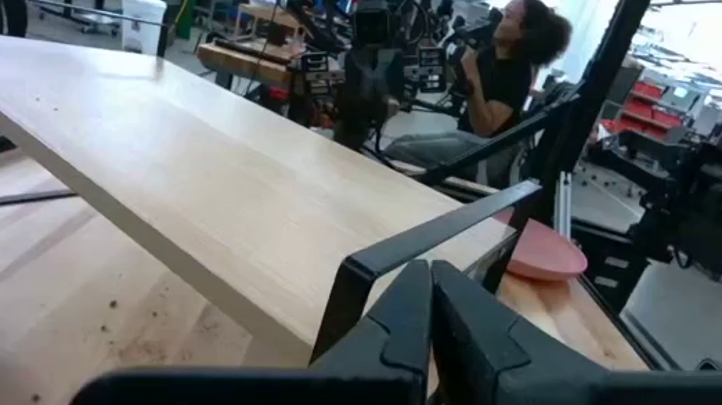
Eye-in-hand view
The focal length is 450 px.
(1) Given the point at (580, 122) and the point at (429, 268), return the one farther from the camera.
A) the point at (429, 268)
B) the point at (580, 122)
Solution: B
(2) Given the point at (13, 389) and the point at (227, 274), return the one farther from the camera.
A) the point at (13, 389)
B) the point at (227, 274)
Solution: A
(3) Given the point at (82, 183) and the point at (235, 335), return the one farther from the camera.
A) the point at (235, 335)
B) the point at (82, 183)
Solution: A
